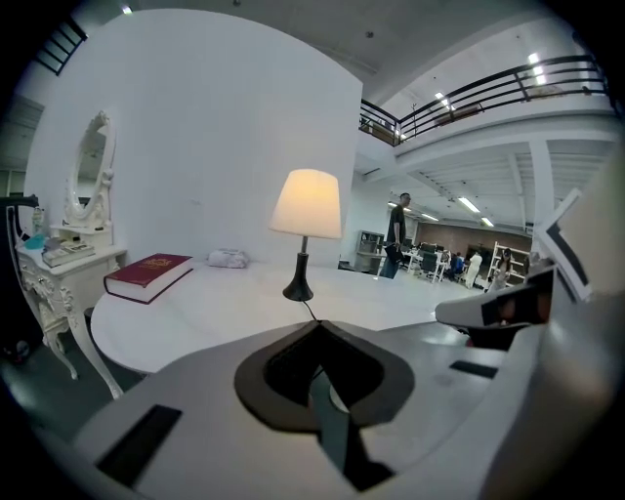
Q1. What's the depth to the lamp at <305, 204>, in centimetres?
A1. 34.6

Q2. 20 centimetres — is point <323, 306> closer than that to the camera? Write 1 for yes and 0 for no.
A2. 0

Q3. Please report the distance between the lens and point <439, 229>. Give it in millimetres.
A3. 4349

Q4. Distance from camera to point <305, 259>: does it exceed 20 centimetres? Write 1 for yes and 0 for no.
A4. 1

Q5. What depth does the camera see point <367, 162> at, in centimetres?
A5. 279.0

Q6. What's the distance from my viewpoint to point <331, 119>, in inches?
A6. 26.5

